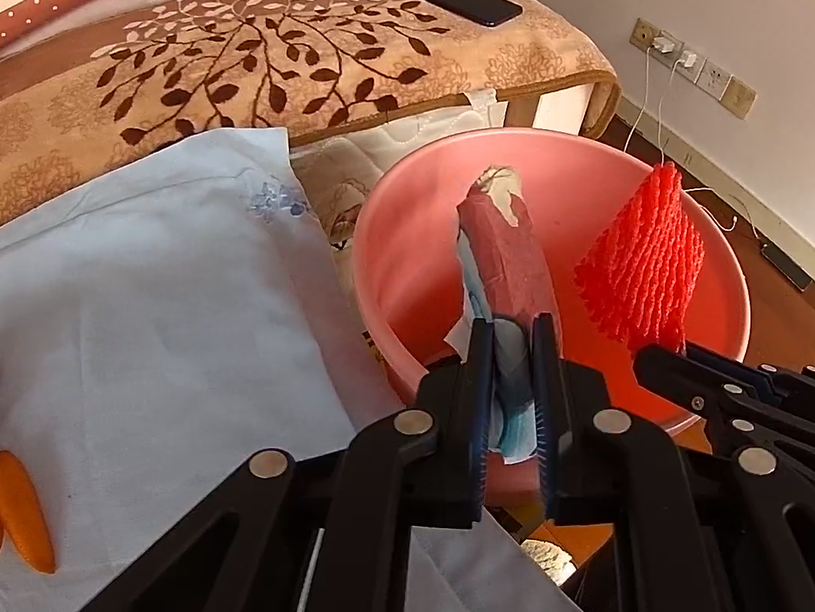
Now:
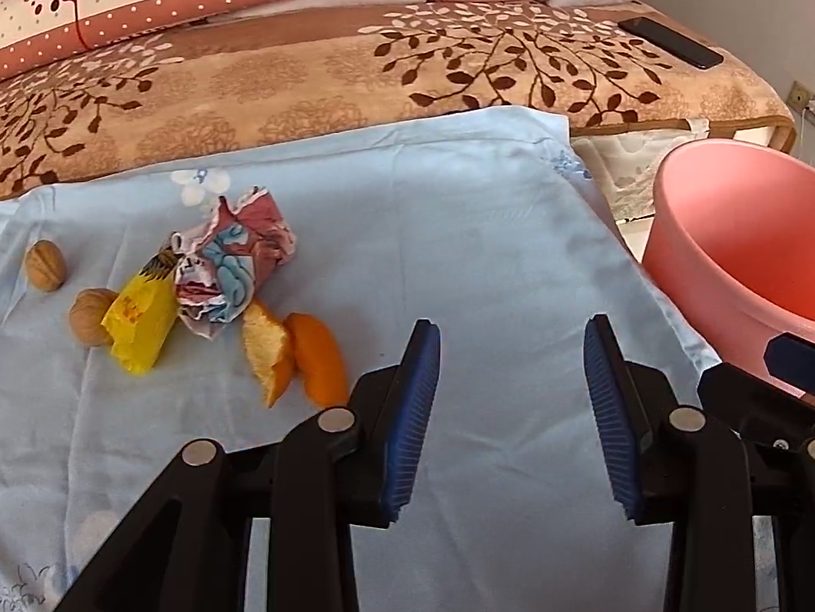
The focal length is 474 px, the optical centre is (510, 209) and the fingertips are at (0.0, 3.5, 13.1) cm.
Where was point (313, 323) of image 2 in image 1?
[12, 463]
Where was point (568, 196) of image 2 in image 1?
[256, 253]
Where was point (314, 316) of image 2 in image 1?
[15, 453]
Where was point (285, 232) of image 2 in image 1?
out of view
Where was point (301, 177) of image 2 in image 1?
out of view
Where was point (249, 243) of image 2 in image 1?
out of view
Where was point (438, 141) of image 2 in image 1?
[126, 198]
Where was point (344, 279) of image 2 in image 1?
[38, 401]
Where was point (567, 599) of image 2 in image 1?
out of view
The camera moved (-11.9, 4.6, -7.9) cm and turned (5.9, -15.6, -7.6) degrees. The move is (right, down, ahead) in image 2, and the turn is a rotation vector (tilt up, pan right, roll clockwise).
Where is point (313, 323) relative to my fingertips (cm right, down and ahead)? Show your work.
Match in image 1: (12, 463)
Lens distortion: too large to triangulate
Depth ~ 22.1 cm
Right of the camera ~ -10.0 cm
Down from the camera ~ 5.8 cm
Offset = (right, down, depth) - fingertips = (-10.0, 5.8, 22.1) - (0.0, 3.5, 13.1) = (-10.0, 2.3, 9.0) cm
Would closing now pinch that exact spot? no
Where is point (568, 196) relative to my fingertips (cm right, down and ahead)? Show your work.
Match in image 1: (256, 253)
Lens distortion: too large to triangulate
Depth ~ 34.1 cm
Right of the camera = (x - centre x) * depth / focal length = (568 - 510) * 34.1 / 474 = 4.2 cm
Down from the camera = (y - centre y) * depth / focal length = (196 - 209) * 34.1 / 474 = -0.9 cm
Offset = (right, down, depth) - fingertips = (4.2, -0.9, 34.1) - (0.0, 3.5, 13.1) = (4.2, -4.4, 21.0) cm
Would closing now pinch that exact spot? no
